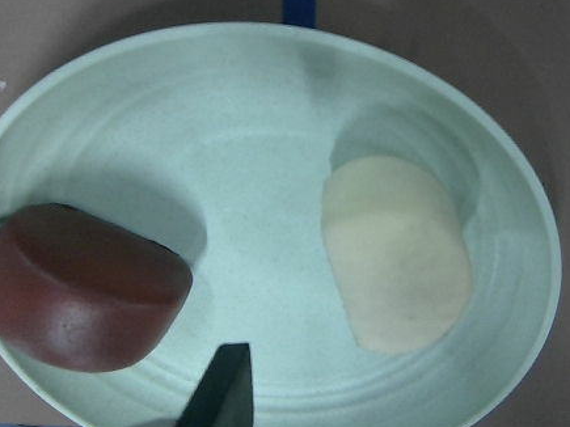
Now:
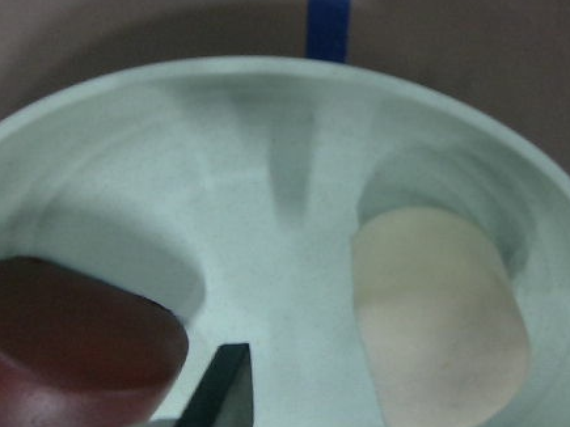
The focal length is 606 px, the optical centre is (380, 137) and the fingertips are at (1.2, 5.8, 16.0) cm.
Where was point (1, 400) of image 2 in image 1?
[40, 306]
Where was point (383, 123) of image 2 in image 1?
[347, 84]
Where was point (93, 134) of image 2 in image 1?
[113, 95]
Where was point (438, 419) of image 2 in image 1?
[397, 331]
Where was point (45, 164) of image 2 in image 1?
[74, 122]
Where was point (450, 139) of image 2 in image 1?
[403, 97]
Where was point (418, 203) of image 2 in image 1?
[379, 153]
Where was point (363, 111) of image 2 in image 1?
[330, 73]
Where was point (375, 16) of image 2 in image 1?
out of view
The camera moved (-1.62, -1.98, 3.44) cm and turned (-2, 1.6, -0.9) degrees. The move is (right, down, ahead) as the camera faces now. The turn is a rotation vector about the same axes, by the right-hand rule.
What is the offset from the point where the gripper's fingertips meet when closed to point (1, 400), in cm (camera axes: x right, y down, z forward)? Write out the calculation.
Match in image 1: (40, 306)
Lens distortion: small
Corrected for the turn = (40, 306) rotated by (2, -1.6, 0.9) degrees = (18, 280)
Shift in y = 280 - 400 = -120 px
Pixels from centre = 280 - 137 = 143 px
Depth = (focal length × move down - pixels from centre × move ahead) / shift = (606 × (-1.98) - 143 × 3.44) / (-120) = (-1199.88 - 491.92) / (-120) = -1691.8 / (-120) = 14.1 cm
Right of the camera = (x - centre x) × depth / focal length = (1 - 380) × 14.1 / 606 = -8.8 cm
Down from the camera = (y - centre y) × depth / focal length = (400 - 137) × 14.1 / 606 = 6.1 cm
From the fingertips = (right, down, depth) - fingertips = (-8.8, 6.1, 14.1) - (1.2, 5.8, 16.0) = (-10.0, 0.3, -1.9) cm
Between the fingers? no
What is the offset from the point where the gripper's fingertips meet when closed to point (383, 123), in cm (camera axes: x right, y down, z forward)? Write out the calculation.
Match in image 1: (347, 84)
Lens distortion: small
Corrected for the turn = (347, 84) rotated by (2, -1.6, 0.9) degrees = (331, 62)
Shift in y = 62 - 123 = -61 px
Pixels from centre = 62 - 137 = -75 px
Depth = (focal length × move down - pixels from centre × move ahead) / shift = (606 × (-1.98) - (-75) × 3.44) / (-61) = (-1199.88 - (-258)) / (-61) = -941.88 / (-61) = 15.4 cm
Right of the camera = (x - centre x) × depth / focal length = (383 - 380) × 15.4 / 606 = 0.1 cm
Down from the camera = (y - centre y) × depth / focal length = (123 - 137) × 15.4 / 606 = -0.4 cm
From the fingertips = (right, down, depth) - fingertips = (0.1, -0.4, 15.4) - (1.2, 5.8, 16.0) = (-1.1, -6.2, -0.6) cm
Between the fingers? no
